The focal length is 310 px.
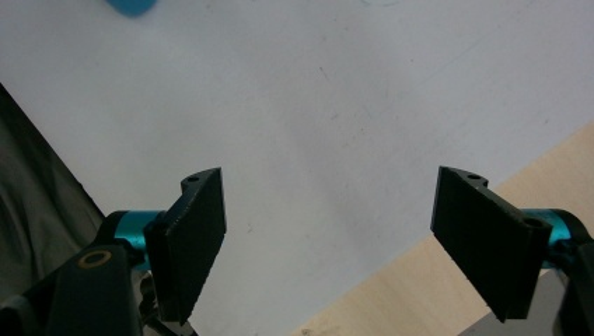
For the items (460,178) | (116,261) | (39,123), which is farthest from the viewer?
(39,123)

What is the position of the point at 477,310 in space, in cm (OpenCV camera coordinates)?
(17.8, 14.1, 29.8)

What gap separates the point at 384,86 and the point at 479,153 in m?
0.111

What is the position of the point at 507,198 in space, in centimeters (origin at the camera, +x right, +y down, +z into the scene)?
(20.6, 3.0, 29.4)

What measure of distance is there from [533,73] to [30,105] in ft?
1.508

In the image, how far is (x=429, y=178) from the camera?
0.286 meters

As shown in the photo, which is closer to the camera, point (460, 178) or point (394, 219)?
point (460, 178)

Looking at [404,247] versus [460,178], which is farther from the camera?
[404,247]

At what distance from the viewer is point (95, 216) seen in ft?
1.034

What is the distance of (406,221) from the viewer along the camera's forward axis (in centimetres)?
28.7

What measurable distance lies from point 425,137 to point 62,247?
14.74 inches

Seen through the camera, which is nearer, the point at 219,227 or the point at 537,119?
the point at 219,227

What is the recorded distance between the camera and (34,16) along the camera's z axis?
10.40 inches

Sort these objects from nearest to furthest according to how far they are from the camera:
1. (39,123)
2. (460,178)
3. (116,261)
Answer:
(116,261)
(460,178)
(39,123)

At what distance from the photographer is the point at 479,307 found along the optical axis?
0.298 m

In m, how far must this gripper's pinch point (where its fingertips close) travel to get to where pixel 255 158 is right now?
0.174

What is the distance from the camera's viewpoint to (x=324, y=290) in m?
0.289

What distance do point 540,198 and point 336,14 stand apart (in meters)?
0.264

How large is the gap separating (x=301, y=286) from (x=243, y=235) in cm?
7.4

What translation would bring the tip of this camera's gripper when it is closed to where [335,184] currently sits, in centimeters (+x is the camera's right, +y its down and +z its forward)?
(2.7, 0.9, 17.1)

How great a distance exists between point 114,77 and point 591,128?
1.473 feet

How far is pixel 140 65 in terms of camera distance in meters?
0.270

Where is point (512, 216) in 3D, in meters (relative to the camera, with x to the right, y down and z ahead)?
(0.050, 0.011, 0.070)

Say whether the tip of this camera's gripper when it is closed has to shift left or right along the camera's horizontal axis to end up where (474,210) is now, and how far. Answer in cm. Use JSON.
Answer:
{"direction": "right", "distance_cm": 4.0}

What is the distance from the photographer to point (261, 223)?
283 millimetres

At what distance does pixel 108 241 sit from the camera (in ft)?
0.239

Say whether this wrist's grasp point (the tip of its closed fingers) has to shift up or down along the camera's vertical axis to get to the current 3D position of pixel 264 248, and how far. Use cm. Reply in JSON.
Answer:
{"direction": "down", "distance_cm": 6.9}
